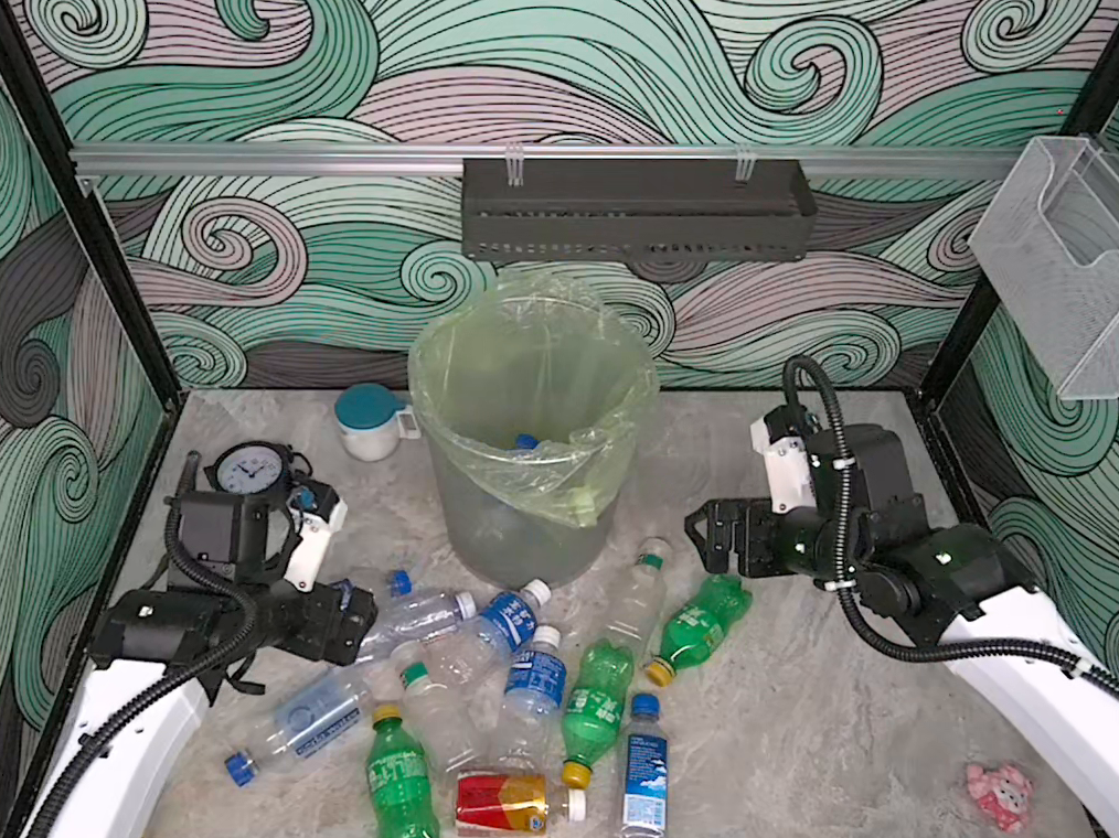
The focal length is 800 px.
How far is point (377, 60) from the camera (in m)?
0.90
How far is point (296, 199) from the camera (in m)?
1.03
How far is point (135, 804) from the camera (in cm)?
45.9
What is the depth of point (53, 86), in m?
0.92
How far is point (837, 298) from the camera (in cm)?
116.3
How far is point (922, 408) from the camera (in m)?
1.26
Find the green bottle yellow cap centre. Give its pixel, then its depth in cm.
(594, 706), 85.1 cm
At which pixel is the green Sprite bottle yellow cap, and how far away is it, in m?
(398, 772), 0.808 m
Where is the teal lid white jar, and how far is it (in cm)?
(372, 419), 110.3 cm
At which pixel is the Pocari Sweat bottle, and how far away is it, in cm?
(536, 685), 87.3 cm
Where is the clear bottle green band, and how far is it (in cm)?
(447, 731), 89.2 cm
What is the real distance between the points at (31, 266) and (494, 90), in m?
0.57
